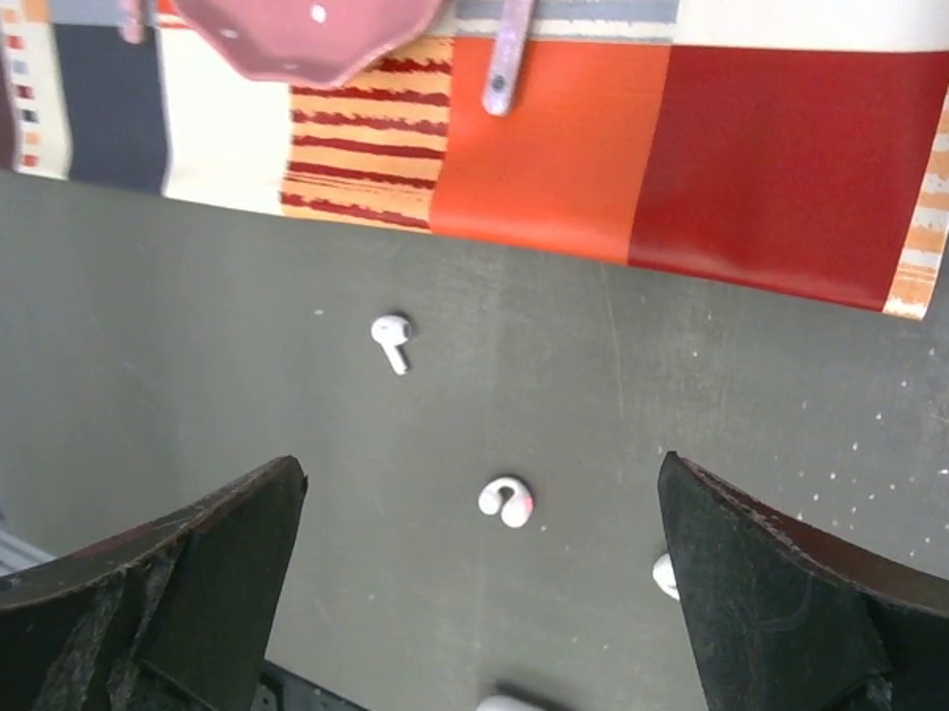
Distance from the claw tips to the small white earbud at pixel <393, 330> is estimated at 7.0 inches.
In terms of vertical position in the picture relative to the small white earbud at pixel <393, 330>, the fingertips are further down.
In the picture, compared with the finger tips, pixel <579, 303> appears higher.
